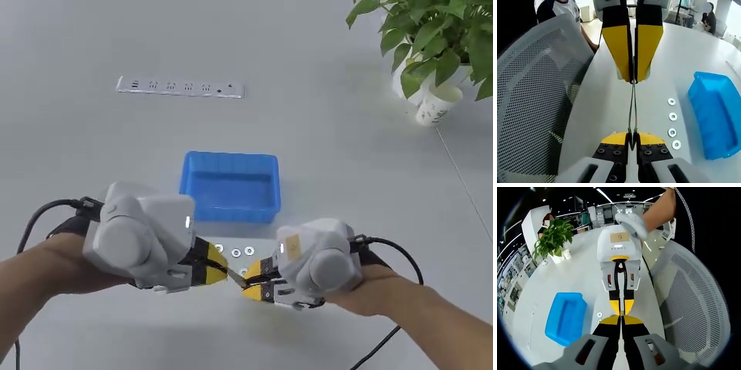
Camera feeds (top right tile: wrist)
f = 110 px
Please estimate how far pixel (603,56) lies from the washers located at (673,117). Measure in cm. About 24.2 cm apart.
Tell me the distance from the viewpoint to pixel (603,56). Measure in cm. Around 29.6 cm.
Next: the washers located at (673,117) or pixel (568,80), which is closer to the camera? The washers located at (673,117) is nearer the lens.
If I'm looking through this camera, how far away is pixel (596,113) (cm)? Somewhere near 18.1 cm.
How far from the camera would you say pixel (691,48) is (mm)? Roughly 340 mm from the viewpoint.
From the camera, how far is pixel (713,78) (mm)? About 161 mm.
